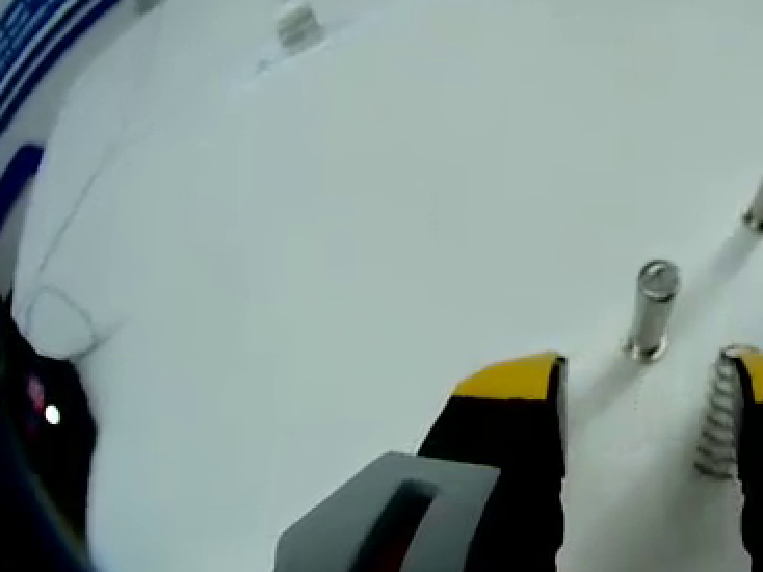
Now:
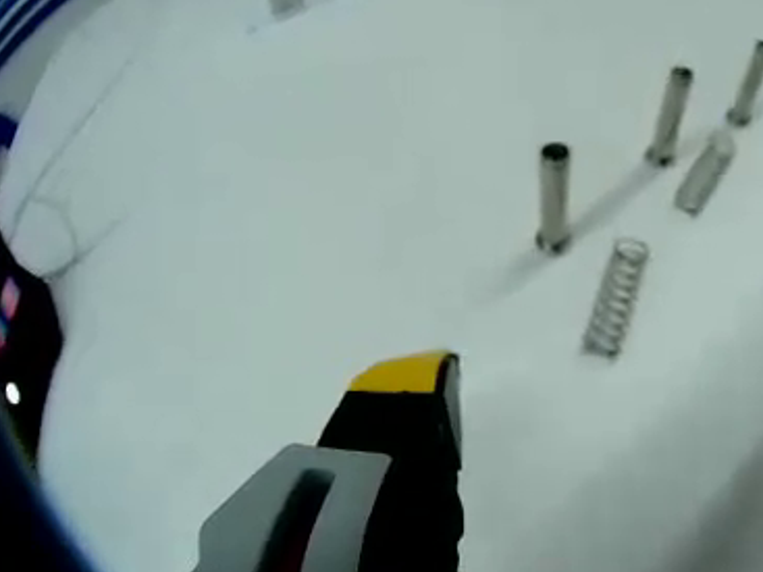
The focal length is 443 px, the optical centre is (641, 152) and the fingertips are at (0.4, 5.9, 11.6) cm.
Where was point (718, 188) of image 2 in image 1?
out of view
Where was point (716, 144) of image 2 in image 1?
out of view
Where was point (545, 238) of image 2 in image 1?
[638, 344]
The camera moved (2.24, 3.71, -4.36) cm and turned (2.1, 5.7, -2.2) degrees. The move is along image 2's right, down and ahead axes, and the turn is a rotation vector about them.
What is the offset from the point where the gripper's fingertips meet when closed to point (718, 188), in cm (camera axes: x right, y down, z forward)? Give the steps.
Same point in image 1: out of view, so can't triangulate
Estimated depth ≈ 23.6 cm
Right of the camera = (x - centre x) * depth / focal length = (718 - 641) * 23.6 / 443 = 4.1 cm
Down from the camera = (y - centre y) * depth / focal length = (188 - 152) * 23.6 / 443 = 1.9 cm
From the fingertips = (right, down, depth) - fingertips = (4.1, 1.9, 23.6) - (0.4, 5.9, 11.6) = (3.7, -4.0, 12.0) cm
Between the fingers? no
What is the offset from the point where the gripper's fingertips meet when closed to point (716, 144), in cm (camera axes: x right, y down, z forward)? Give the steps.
Same point in image 1: out of view, so can't triangulate
Estimated depth ≈ 24.7 cm
Right of the camera = (x - centre x) * depth / focal length = (716 - 641) * 24.7 / 443 = 4.2 cm
Down from the camera = (y - centre y) * depth / focal length = (144 - 152) * 24.7 / 443 = -0.4 cm
From the fingertips = (right, down, depth) - fingertips = (4.2, -0.4, 24.7) - (0.4, 5.9, 11.6) = (3.8, -6.3, 13.1) cm
Between the fingers? no
